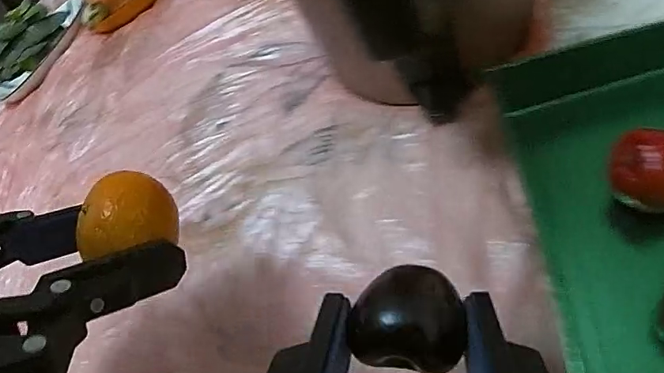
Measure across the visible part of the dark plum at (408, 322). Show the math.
Real size ≈ 2.5 cm
Endpoints: (401, 368), (417, 266)
Size in pixels = sqrt((417 - 401)^2 + (368 - 266)^2) = 103 px
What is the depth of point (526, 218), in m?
0.20
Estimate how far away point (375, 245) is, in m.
0.21
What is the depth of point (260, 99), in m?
0.30
